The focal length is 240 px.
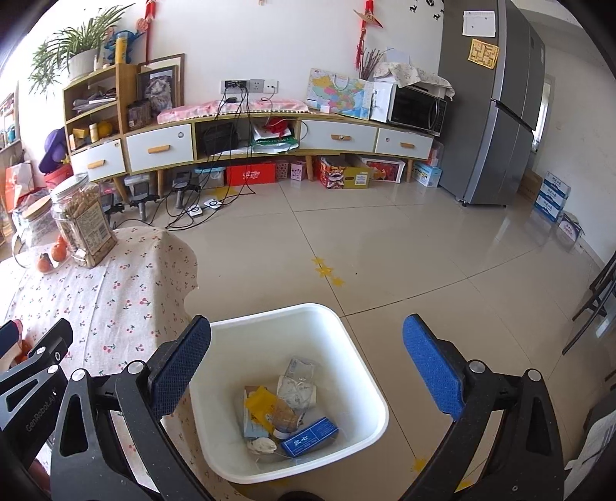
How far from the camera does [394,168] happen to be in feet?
4.825

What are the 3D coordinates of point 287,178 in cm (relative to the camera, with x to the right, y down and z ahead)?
(-12.3, -44.1, 137.9)

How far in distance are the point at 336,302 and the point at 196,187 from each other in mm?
911

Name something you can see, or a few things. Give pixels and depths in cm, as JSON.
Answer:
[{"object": "white bin", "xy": [269, 320], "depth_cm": 33.1}]

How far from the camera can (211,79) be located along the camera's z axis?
1018 millimetres

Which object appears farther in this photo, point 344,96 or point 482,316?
point 344,96

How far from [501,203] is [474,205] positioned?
0.402m

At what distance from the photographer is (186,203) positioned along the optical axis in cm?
104.9

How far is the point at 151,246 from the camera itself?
1.157 feet

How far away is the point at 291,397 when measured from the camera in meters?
0.410

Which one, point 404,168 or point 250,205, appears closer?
point 250,205

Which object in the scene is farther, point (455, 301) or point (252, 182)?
point (252, 182)

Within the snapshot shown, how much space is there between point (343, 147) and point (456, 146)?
863 mm

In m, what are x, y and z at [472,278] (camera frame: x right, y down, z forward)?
(0.692, 0.110, 0.826)

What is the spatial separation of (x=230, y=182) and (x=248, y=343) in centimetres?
108.3

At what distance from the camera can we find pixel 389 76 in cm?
104.8

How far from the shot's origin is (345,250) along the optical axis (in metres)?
0.896

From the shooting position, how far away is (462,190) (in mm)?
1380
